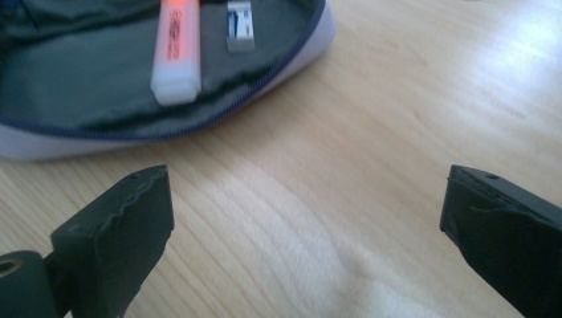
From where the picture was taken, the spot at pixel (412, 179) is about sixteen centimetres away.
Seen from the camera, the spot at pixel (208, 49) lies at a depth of nineteen centimetres.
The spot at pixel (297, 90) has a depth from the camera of nineteen centimetres.
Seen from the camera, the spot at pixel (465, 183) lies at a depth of eight centimetres.
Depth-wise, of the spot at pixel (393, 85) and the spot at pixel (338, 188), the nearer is the spot at pixel (338, 188).
